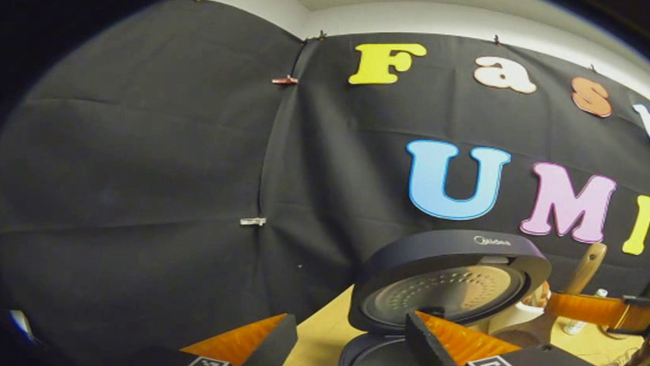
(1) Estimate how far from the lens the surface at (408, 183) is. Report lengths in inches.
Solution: 30.4 in
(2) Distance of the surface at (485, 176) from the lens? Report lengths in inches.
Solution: 26.1 in
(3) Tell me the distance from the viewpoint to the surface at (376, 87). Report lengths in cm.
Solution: 82.4 cm
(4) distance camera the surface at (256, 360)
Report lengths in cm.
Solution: 7.6 cm
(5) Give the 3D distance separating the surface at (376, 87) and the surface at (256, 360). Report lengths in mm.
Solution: 912 mm
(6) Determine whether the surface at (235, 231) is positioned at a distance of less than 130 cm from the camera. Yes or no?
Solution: Yes
